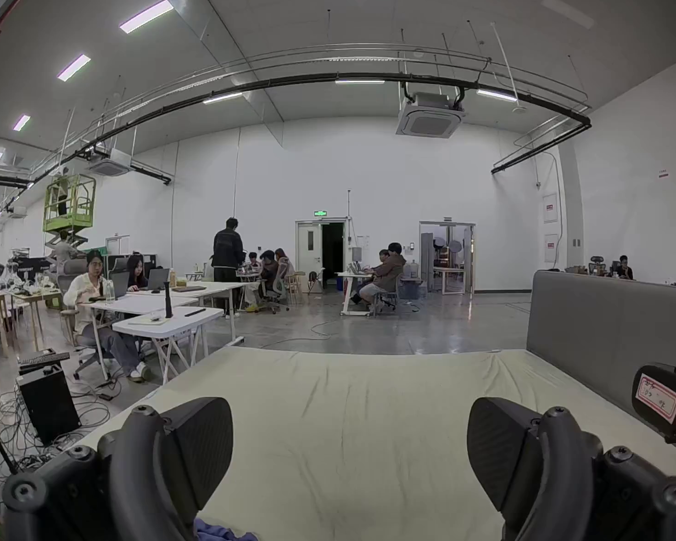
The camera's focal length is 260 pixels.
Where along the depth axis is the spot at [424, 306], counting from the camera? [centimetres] 554.5
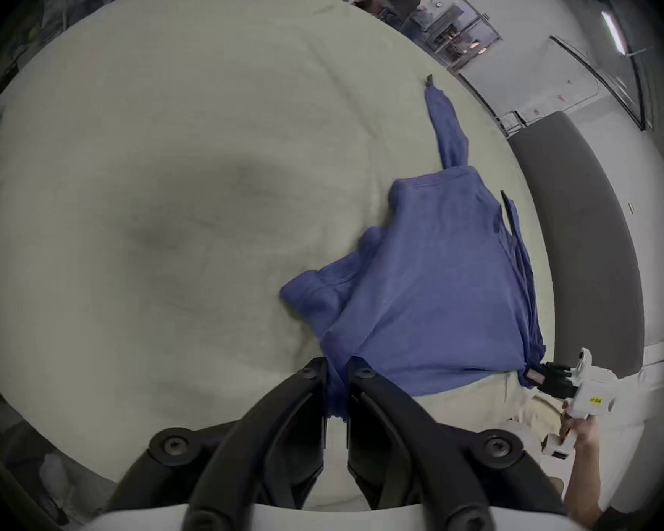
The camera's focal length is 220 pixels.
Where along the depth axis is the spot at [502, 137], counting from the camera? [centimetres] 90.1
